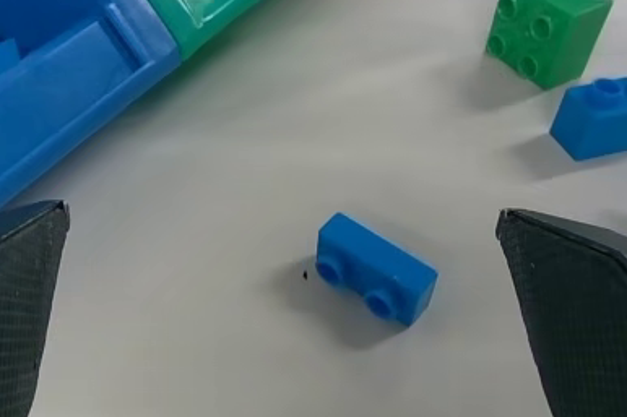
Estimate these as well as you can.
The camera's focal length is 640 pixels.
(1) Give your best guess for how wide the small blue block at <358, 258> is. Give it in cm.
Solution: It measures about 1.7 centimeters.
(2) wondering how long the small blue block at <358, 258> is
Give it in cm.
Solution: Probably 3.3 centimeters.
